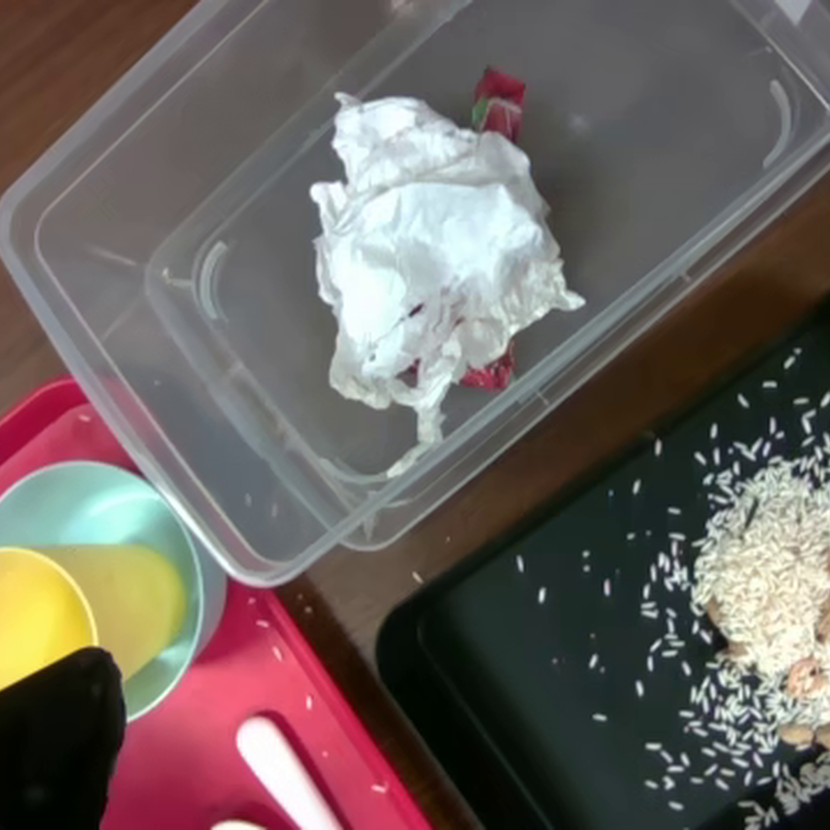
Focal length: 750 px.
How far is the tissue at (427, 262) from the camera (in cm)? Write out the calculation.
Real size ≈ 10.0 cm
Endpoints: (326, 301), (546, 217)
Size in pixels = √((546 - 326)² + (301 - 217)²) = 235 px
Depth = focal length · real size / size in pixels = 750 · 10.0 / 235 = 31.9 cm
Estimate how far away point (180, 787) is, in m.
0.371
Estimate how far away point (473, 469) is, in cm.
35.3
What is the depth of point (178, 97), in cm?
29.3
